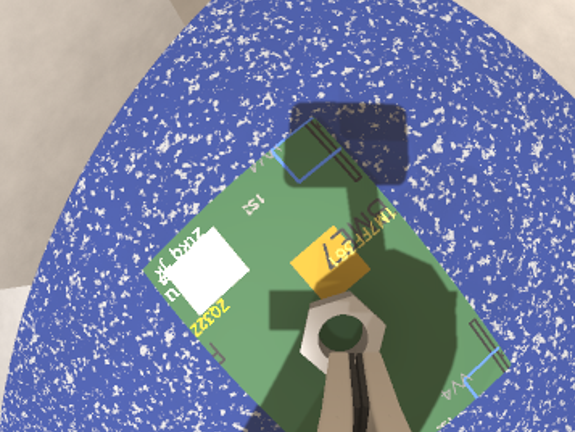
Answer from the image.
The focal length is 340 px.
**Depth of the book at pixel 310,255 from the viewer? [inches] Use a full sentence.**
The distance from the camera to the book at pixel 310,255 is 7.1 inches.

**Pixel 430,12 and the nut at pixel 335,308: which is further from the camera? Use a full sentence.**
For pixel 430,12 versus the nut at pixel 335,308, the deeper object is pixel 430,12.

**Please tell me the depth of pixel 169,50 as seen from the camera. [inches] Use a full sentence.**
The distance from the camera to pixel 169,50 comes out to 8.8 inches.

